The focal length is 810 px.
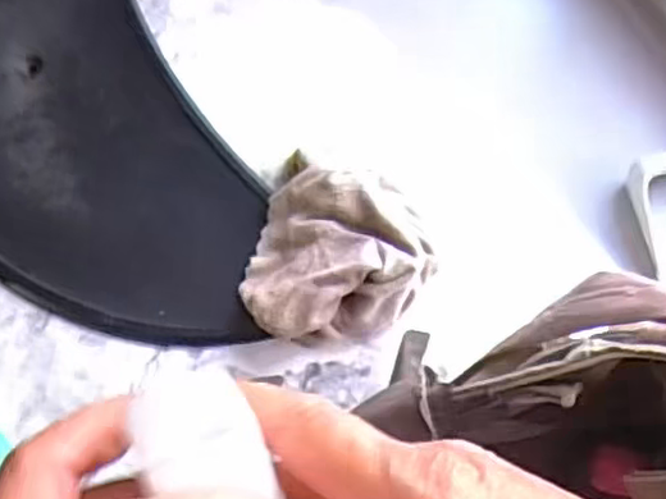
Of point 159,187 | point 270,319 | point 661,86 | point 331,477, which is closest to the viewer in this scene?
point 331,477

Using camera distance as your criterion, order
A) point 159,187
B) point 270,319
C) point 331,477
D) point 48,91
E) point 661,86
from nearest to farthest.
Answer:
1. point 331,477
2. point 270,319
3. point 159,187
4. point 48,91
5. point 661,86

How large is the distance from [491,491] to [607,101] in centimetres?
145.6

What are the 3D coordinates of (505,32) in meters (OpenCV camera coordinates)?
(0.327, -0.413, 1.534)

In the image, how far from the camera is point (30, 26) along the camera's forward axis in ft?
2.522

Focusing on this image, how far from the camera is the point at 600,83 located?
153.8cm

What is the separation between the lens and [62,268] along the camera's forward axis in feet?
2.133

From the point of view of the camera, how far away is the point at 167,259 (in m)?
0.632

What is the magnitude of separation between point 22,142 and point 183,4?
0.654 ft

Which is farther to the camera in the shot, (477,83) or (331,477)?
(477,83)

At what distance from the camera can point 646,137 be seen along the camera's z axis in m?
1.533

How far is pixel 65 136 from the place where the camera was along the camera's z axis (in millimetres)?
709

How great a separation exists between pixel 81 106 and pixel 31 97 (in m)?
0.050

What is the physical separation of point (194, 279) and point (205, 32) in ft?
0.852

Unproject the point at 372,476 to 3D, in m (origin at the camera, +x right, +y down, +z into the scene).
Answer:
(0.010, 0.060, 0.214)

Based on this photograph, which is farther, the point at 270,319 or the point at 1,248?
the point at 1,248

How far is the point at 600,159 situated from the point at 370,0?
0.537 m

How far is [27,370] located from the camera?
0.615 metres

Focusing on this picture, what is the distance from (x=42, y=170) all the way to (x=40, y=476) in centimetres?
52.8

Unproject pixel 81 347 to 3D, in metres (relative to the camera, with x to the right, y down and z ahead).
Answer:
(-0.194, 0.076, 0.624)

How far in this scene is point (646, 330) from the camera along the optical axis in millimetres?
340

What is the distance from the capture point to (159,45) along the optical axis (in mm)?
744

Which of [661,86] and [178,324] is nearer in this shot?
[178,324]
